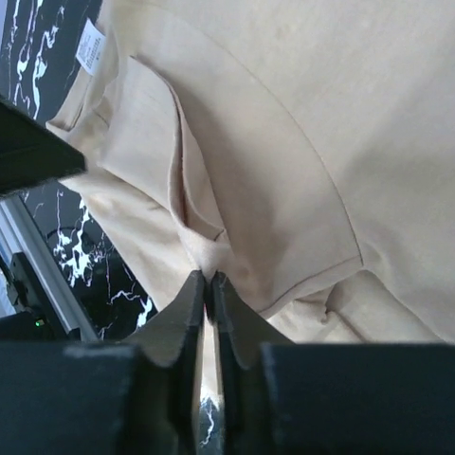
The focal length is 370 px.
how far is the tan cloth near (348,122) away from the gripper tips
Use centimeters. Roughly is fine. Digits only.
9
